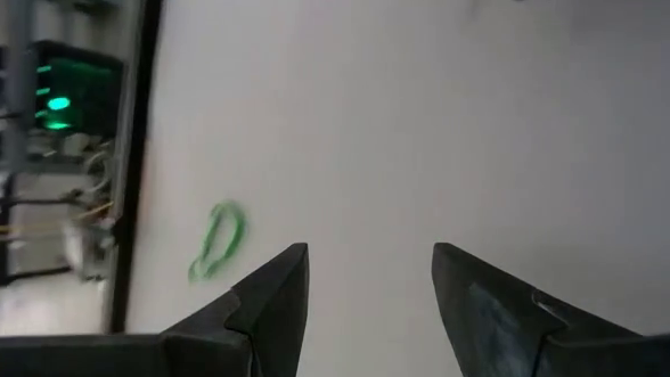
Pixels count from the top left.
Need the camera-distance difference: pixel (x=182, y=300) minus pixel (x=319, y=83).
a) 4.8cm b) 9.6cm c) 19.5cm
b) 9.6cm
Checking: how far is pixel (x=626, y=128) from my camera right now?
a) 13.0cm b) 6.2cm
a) 13.0cm
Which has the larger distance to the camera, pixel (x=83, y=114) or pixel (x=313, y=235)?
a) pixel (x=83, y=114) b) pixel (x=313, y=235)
a) pixel (x=83, y=114)
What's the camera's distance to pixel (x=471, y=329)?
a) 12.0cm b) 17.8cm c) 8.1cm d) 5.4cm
c) 8.1cm
